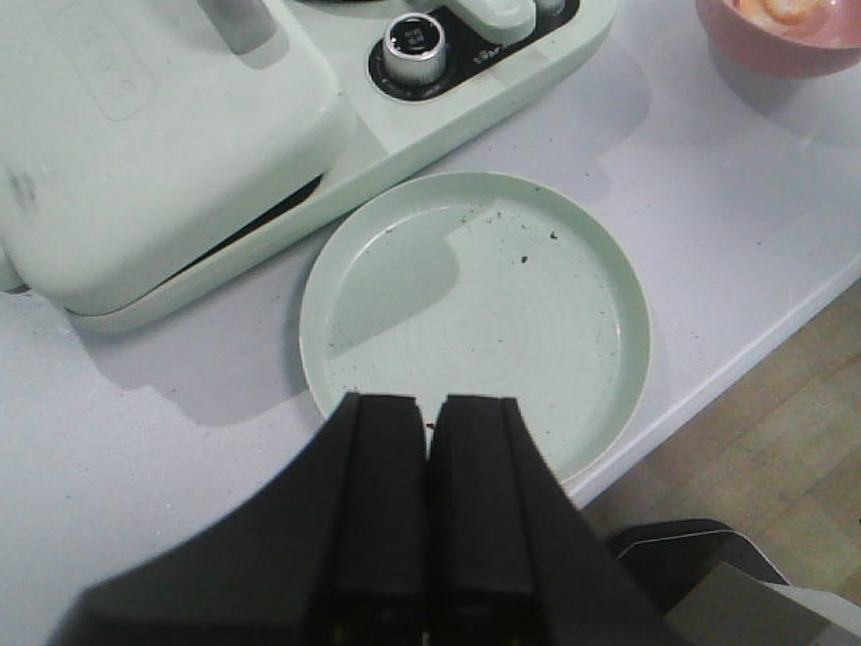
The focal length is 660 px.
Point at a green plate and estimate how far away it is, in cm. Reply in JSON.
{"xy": [467, 283], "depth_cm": 37.2}
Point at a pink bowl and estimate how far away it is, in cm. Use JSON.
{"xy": [790, 54], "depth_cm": 38.0}
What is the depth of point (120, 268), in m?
0.28
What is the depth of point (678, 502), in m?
1.06
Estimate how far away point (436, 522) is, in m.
0.09
